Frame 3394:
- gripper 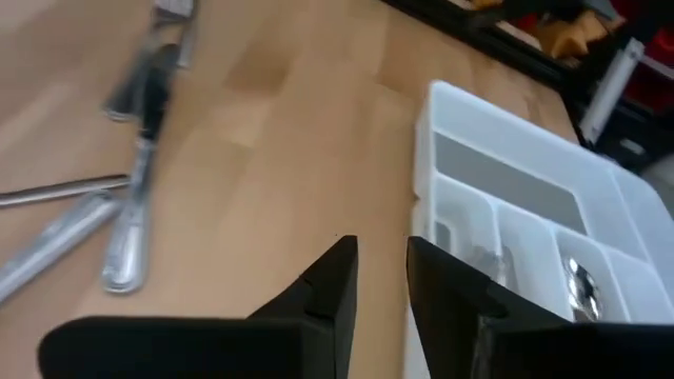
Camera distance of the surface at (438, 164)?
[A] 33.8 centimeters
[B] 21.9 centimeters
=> [A] 33.8 centimeters
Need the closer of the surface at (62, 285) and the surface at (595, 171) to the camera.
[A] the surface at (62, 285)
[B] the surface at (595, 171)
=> [A] the surface at (62, 285)
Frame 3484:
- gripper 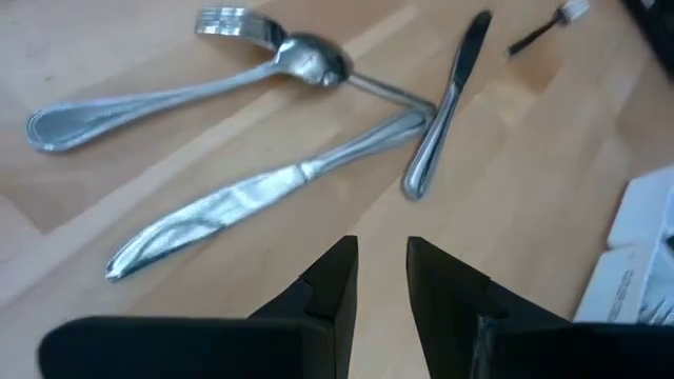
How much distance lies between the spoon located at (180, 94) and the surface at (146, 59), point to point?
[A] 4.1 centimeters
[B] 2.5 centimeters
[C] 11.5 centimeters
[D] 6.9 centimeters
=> [B] 2.5 centimeters
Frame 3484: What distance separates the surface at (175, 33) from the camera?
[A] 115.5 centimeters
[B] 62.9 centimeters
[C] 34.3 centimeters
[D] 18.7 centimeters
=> [D] 18.7 centimeters
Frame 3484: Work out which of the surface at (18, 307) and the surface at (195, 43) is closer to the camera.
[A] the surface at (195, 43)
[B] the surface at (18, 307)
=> [B] the surface at (18, 307)
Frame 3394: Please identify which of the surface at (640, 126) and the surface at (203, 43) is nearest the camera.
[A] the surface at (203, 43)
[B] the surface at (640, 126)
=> [A] the surface at (203, 43)
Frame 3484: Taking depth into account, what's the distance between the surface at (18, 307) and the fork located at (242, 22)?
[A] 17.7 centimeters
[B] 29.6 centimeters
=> [A] 17.7 centimeters
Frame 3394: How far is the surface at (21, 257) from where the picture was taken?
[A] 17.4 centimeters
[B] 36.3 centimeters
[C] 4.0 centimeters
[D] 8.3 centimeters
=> [A] 17.4 centimeters
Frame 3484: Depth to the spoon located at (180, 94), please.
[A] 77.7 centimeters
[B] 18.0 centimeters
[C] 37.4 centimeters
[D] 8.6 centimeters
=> [B] 18.0 centimeters
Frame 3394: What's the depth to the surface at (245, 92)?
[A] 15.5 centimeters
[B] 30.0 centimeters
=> [B] 30.0 centimeters
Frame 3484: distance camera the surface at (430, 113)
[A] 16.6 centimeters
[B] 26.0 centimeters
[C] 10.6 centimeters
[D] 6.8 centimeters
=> [B] 26.0 centimeters
